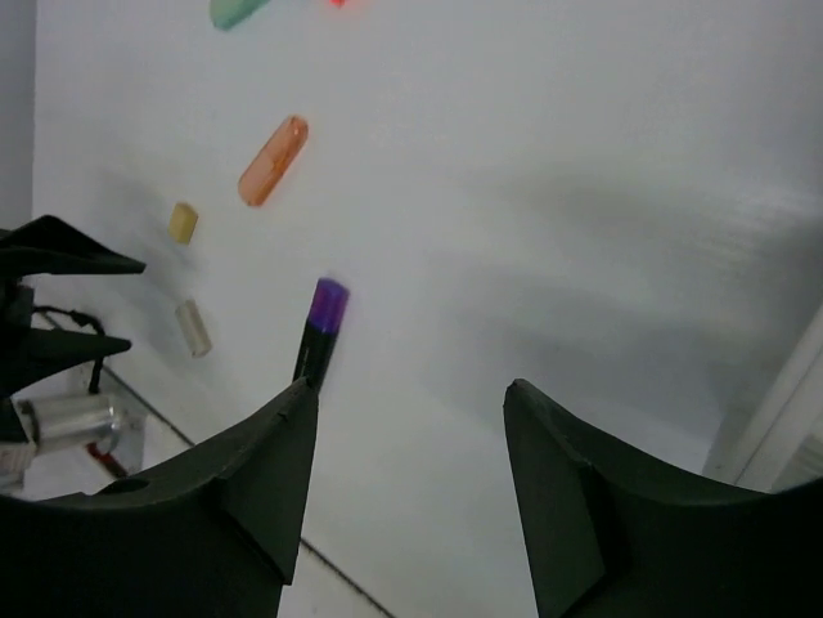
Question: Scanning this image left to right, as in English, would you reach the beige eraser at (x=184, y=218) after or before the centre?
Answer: before

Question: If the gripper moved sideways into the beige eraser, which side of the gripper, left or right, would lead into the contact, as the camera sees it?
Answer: left

